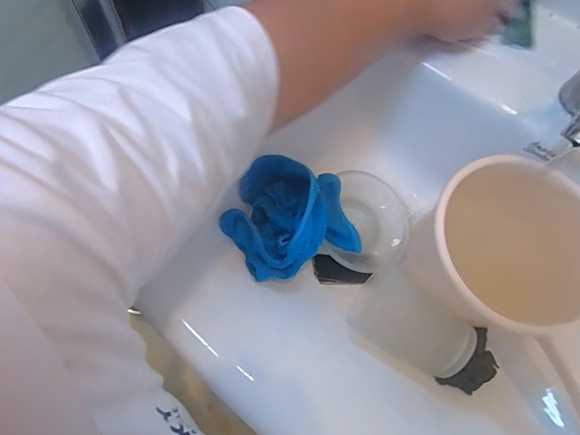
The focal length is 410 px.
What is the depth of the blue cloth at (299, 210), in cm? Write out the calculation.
Edges: (219, 226), (340, 181)
Actual size: about 12.2 cm
Size in pixels = sqrt((340 - 219)^2 + (226 - 181)^2) = 129 px
Distance from the camera = focal length * actual size / size in pixels = 410 * 12.2 / 129 = 38.8 cm
